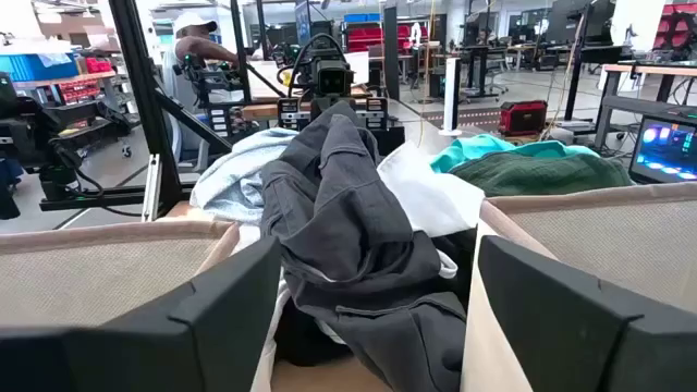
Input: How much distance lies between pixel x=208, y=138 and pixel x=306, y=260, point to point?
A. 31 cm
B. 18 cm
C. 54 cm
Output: C
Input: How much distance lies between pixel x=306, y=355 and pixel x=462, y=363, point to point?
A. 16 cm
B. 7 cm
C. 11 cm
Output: A
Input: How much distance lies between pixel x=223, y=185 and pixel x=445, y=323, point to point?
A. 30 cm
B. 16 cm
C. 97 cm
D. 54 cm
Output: A
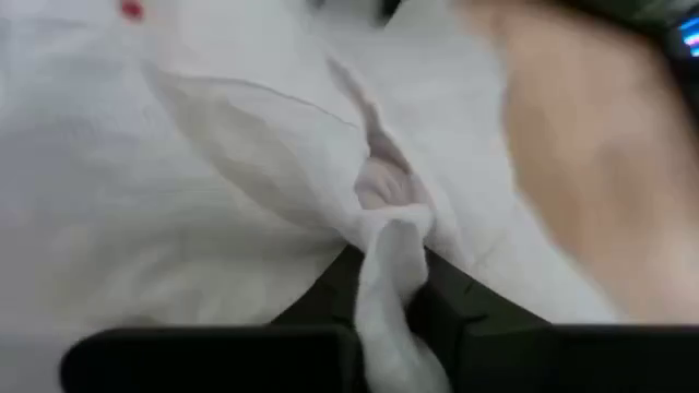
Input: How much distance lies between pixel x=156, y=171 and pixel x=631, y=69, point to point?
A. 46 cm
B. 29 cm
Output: A
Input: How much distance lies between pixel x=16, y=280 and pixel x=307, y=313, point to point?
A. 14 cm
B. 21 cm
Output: A
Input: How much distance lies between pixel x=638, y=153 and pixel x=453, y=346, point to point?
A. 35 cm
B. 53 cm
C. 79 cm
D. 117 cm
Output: A
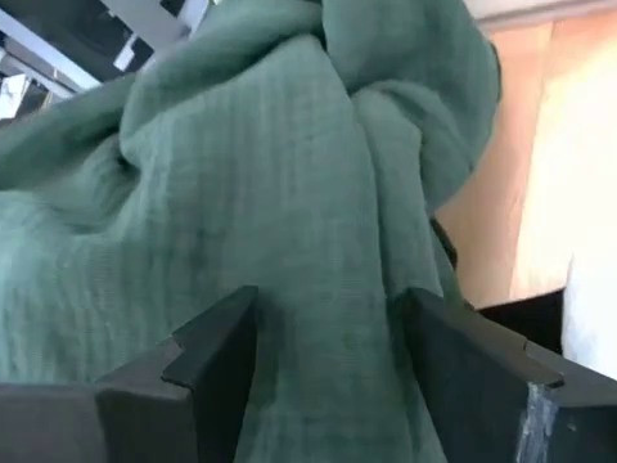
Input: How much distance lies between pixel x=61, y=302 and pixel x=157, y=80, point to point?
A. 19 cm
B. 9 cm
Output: B
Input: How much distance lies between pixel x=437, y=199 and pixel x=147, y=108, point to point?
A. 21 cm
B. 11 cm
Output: B
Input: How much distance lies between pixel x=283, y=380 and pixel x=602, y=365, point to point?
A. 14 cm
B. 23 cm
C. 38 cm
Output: A
